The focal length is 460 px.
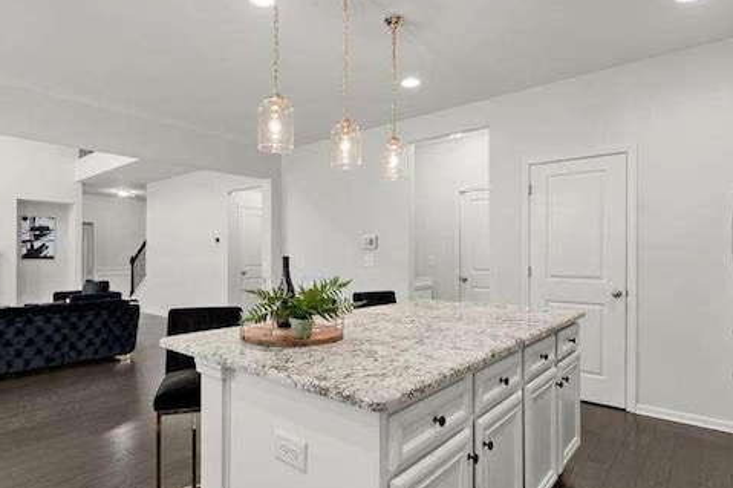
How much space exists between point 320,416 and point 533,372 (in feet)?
4.03

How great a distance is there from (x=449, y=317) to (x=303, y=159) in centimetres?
401

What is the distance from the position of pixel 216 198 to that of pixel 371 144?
340cm

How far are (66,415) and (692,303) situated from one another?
15.7ft

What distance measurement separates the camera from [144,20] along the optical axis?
2.83 meters

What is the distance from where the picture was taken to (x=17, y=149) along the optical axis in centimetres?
757

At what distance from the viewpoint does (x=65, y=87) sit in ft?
12.6

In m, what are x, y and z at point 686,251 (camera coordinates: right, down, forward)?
(2.30, 0.07, 3.61)

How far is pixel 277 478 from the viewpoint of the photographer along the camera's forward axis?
4.52 feet

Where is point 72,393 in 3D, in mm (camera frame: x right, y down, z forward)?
(-2666, 1360, 3834)

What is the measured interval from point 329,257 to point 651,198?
3.38 metres

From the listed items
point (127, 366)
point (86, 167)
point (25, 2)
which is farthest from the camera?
point (86, 167)

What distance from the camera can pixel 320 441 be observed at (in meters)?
1.28

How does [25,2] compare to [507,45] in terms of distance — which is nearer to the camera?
[25,2]

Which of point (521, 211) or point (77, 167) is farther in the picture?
point (77, 167)

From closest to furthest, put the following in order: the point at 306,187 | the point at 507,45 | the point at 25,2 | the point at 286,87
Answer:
the point at 25,2 → the point at 507,45 → the point at 286,87 → the point at 306,187

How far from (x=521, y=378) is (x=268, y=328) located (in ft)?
3.60

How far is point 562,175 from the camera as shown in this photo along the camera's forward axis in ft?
13.6

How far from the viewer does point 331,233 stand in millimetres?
5778

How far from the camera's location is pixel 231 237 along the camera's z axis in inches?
293

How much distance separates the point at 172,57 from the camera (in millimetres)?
3371

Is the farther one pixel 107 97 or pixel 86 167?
pixel 86 167

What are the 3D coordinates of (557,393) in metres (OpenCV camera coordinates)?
(0.95, 0.76, 2.39)
